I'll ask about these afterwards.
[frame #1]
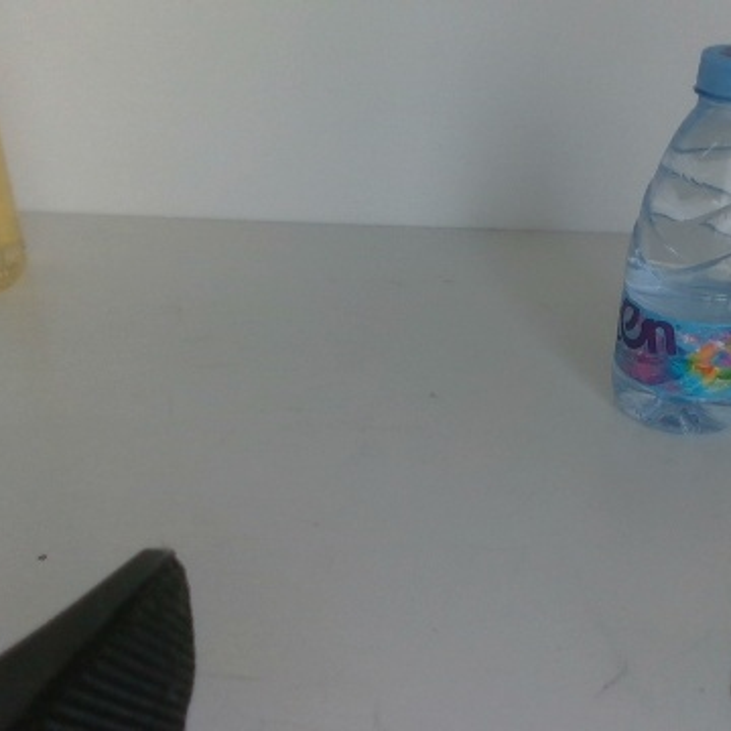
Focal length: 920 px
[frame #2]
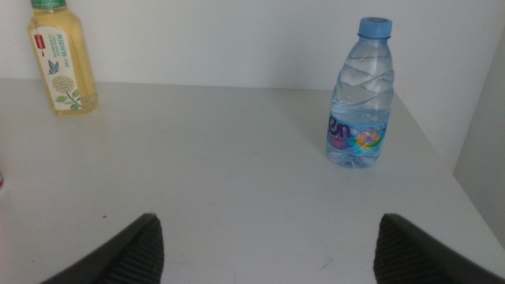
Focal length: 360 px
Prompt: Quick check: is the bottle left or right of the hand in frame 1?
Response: right

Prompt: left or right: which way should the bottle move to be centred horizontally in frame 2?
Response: left

